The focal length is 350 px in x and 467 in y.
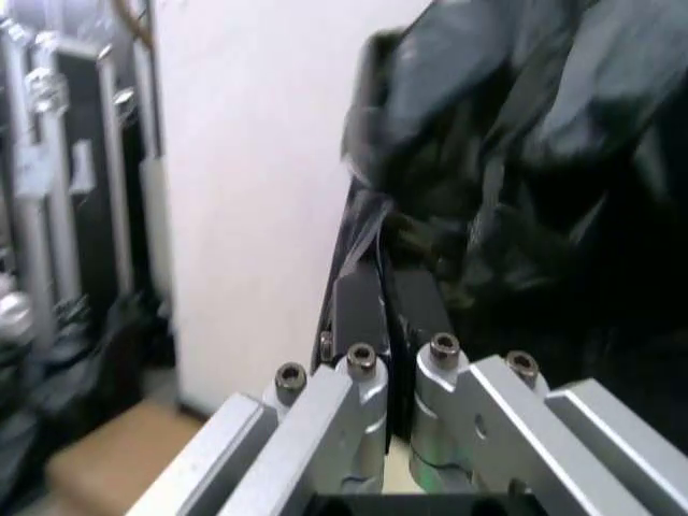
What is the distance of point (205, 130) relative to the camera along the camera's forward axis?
2.213 feet

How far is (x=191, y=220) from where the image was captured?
730mm

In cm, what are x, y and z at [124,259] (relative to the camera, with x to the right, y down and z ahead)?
(-71.7, -0.5, 115.6)

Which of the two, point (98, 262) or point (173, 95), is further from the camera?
point (98, 262)

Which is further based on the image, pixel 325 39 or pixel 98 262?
pixel 98 262

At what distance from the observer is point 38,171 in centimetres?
95.7

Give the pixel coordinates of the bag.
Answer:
(516, 161)

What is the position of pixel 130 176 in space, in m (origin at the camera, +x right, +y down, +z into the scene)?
(-0.714, -0.217, 1.186)

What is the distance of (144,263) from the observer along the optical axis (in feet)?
4.016

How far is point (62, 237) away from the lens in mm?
1021

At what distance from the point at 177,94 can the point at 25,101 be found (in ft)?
1.788

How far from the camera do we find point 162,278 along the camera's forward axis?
1.140 meters

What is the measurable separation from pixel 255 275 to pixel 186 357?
0.292 m

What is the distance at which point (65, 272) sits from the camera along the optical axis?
1.036 meters

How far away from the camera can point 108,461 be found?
1.982ft

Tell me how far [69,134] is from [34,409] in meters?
0.610

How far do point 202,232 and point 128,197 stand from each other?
64.8 cm

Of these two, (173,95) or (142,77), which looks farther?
(142,77)
